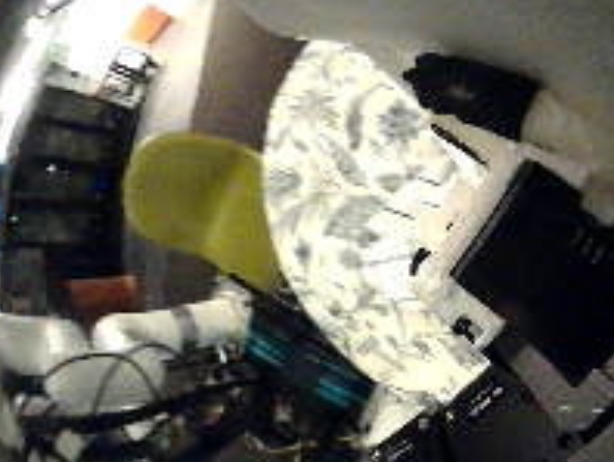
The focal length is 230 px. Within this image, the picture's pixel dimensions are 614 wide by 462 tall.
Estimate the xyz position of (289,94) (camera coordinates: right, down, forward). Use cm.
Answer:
(-4.5, -27.7, 45.9)

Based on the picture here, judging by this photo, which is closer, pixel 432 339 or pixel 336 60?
pixel 432 339

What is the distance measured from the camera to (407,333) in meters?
0.302

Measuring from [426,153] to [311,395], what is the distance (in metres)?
0.524

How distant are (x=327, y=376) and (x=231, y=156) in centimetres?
81.9

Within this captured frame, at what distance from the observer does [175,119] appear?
2.355 meters

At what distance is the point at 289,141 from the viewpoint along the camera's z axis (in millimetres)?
444

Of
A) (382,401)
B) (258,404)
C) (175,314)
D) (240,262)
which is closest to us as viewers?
(382,401)

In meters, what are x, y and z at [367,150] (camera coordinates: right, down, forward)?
(0.091, -0.130, 0.361)

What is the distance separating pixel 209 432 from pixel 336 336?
46.6 centimetres

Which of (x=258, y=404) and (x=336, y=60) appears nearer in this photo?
(x=336, y=60)

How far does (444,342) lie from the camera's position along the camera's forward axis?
10.74 inches

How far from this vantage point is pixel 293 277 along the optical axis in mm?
414

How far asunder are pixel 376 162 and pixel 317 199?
114 millimetres

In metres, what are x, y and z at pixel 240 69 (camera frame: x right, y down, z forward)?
(-0.651, -1.416, 1.902)

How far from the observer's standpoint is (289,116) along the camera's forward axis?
1.480 ft

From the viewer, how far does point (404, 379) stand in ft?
0.971

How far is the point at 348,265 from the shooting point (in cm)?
36.0

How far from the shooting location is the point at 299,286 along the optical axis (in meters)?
0.405

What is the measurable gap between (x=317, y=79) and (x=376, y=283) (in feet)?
1.305

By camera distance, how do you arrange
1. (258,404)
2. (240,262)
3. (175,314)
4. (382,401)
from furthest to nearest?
(240,262) > (258,404) > (175,314) > (382,401)

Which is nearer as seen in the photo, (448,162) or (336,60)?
(448,162)

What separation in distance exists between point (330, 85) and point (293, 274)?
353mm
